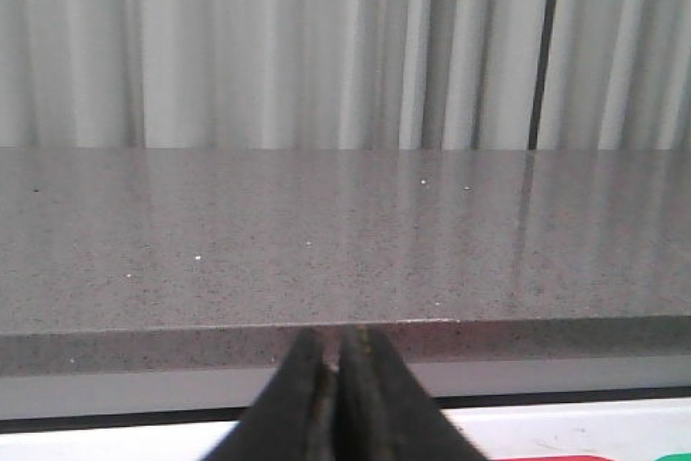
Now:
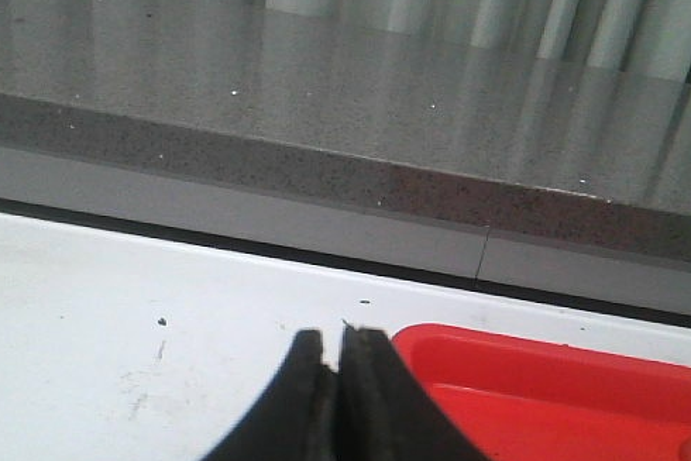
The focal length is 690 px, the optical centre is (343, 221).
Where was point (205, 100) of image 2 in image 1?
[103, 293]
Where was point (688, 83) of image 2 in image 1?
[531, 150]
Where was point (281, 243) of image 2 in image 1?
[194, 408]
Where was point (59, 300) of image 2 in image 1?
out of view
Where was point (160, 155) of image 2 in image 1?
[70, 360]
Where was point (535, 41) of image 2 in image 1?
[395, 137]
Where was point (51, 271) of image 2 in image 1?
out of view
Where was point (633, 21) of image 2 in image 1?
[474, 107]
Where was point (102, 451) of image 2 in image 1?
out of view
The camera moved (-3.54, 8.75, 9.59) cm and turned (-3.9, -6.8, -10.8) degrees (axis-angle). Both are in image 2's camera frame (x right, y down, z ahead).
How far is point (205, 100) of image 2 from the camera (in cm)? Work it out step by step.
Match in image 1: (103, 293)
Lens distortion: small
Without the rotation = (103, 293) rotated by (3.9, 6.8, 10.8) degrees = (187, 207)
Shift in y = 207 − 100 = 107 px
Pixels from centre = 207 − 221 = -14 px
Depth = (focal length × move down − pixels from centre × move ahead) ÷ shift = (690 × 8.75 − (-14) × 9.59) ÷ 107 = (6037.5 − (-134.26)) ÷ 107 = 6171.76 ÷ 107 = 57.7 cm
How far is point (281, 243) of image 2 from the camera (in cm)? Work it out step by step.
Match in image 1: (194, 408)
Lens distortion: small
Without the rotation = (194, 408) rotated by (3.9, 6.8, 10.8) degrees = (252, 333)
Shift in y = 333 − 243 = 90 px
Pixels from centre = 333 − 221 = 112 px
Depth = (focal length × move down − pixels from centre × move ahead) ÷ shift = (690 × 8.75 − 112 × 9.59) ÷ 90 = (6037.5 − 1074.08) ÷ 90 = 4963.42 ÷ 90 = 55.1 cm
